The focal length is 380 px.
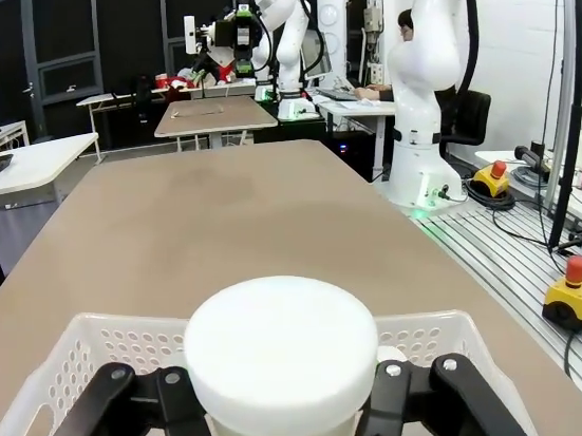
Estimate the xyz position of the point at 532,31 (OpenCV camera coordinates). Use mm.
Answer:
(1890, -1457, 2309)

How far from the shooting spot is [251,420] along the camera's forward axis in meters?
0.080

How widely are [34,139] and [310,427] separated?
531.1cm

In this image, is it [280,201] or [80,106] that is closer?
[280,201]

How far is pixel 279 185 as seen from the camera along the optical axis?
69.6 centimetres

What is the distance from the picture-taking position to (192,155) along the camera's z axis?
90.8 cm

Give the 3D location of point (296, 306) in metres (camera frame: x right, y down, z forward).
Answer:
(0.002, 0.025, 0.106)

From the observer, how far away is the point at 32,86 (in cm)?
381.0

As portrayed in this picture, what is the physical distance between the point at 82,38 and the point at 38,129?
128.9cm

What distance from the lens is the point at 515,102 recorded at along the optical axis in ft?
8.851

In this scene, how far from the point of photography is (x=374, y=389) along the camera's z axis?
0.094 m

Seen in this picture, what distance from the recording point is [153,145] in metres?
4.197

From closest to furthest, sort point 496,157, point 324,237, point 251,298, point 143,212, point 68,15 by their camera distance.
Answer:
point 251,298
point 324,237
point 143,212
point 496,157
point 68,15

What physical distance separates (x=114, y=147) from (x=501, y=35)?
4198 millimetres

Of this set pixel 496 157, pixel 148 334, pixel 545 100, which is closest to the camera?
pixel 148 334

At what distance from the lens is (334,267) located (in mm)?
442

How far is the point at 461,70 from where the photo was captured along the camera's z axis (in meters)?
0.722

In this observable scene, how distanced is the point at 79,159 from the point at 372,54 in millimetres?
3980

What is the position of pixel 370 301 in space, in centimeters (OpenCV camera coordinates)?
(8.2, 8.6, 38.2)

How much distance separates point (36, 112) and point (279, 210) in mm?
4812

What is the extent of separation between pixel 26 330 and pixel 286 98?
1793 millimetres

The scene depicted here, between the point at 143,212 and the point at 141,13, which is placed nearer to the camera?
the point at 143,212
